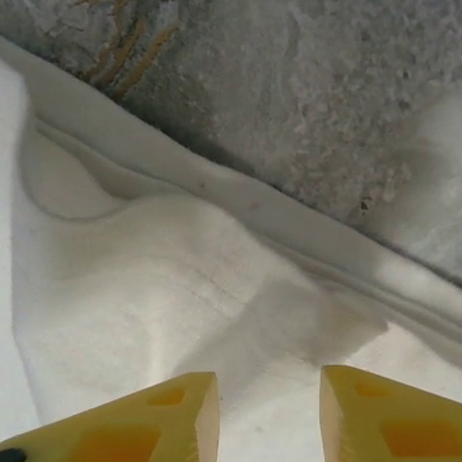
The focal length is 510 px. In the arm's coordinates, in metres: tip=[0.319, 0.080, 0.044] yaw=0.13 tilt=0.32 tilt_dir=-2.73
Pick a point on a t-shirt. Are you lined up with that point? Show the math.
T-shirt: pixel (172, 318)
Where the gripper would land: (297, 316)
Error right in the picture ≈ -0.028 m
Error up in the picture ≈ -0.002 m
Picture right, in the arm's axes = (cos(yaw), sin(yaw)) = (cos(0.13), sin(0.13)) = (0.992, 0.130)
Picture up, in the arm's axes = (-sin(yaw), cos(yaw)) = (-0.130, 0.992)
Move = error right × picture right + error up × picture up = -0.028 × (0.992, 0.130) + (-0.002) × (-0.130, 0.992) = (-0.028, -0.006) m
New position = tip + move = (0.319, 0.080) + (-0.028, -0.006) = (0.291, 0.074) m
Length of the move = √((-0.028)² + (-0.006)²) = 0.029 m
Lined up (within 0.02 m)? 0.029 ≥ 0.02, so no
